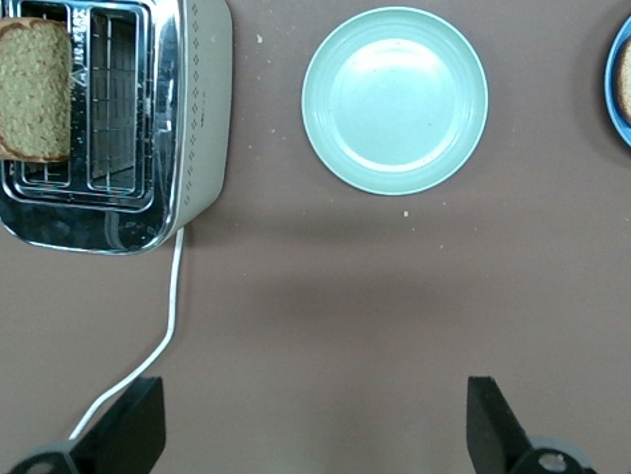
- Is the gripper's horizontal pixel coordinate smaller or larger than the toaster's, when x is measured from the right edge of the camera image?
- Smaller
- Which side of the image is free of the toaster, left or right?
- Right
